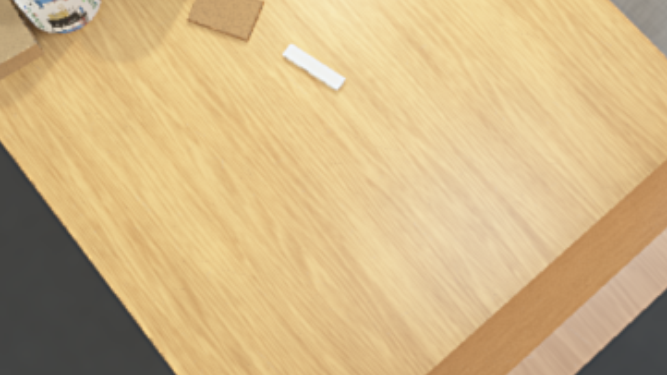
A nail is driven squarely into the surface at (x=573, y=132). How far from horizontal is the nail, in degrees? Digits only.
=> 90
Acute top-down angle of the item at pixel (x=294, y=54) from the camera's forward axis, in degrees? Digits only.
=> 59
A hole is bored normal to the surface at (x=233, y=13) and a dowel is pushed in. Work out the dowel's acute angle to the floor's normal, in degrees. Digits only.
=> 0
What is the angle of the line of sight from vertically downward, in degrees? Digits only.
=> 12
